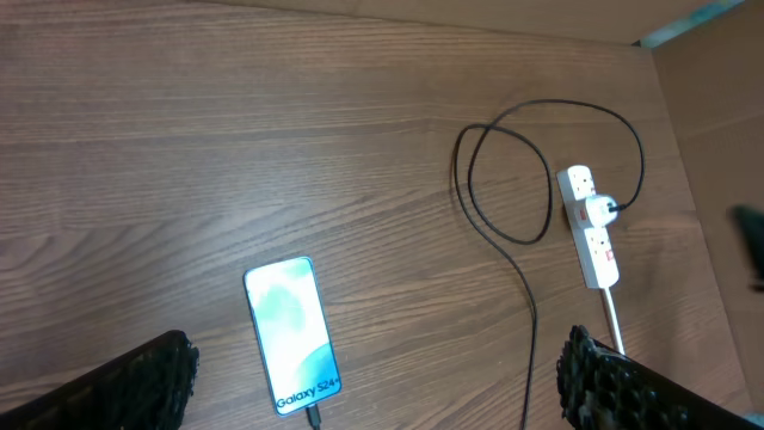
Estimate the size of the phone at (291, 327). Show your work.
True size ≈ 15.9 cm
Opposite edges: (275, 263), (310, 404)
Size in pixels = √((310 − 275)² + (404 − 263)²) = 145 px
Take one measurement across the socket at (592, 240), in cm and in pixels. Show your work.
True size ≈ 21.0 cm
Opposite edges: (572, 166), (605, 288)
Size in pixels = √((605 − 572)² + (288 − 166)²) = 126 px
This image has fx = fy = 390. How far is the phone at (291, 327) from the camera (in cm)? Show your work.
Distance = focal length × true size / size in pixels = 390 × 15.9 / 145 = 42.8 cm
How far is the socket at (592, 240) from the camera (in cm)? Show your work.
Distance = focal length × true size / size in pixels = 390 × 21.0 / 126 = 65.0 cm
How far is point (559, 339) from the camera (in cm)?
60.6
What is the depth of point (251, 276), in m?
0.419
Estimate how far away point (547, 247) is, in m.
0.629
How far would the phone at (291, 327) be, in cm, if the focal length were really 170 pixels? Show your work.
Distance = focal length × true size / size in pixels = 170 × 15.9 / 145 = 18.6 cm
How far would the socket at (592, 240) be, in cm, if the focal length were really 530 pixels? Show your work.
Distance = focal length × true size / size in pixels = 530 × 21.0 / 126 = 88.3 cm
